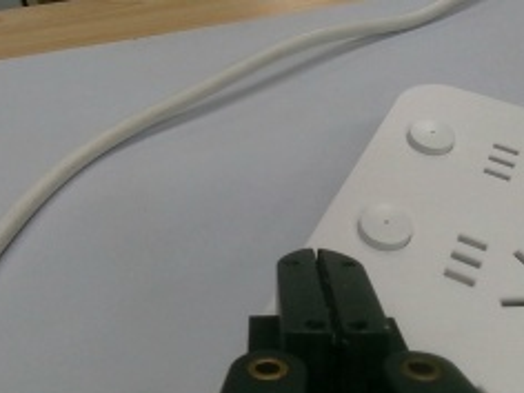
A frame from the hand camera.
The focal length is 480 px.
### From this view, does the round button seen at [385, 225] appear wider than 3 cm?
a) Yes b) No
b

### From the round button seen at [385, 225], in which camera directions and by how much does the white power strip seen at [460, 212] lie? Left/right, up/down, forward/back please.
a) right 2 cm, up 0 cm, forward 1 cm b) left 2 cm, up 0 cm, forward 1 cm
a

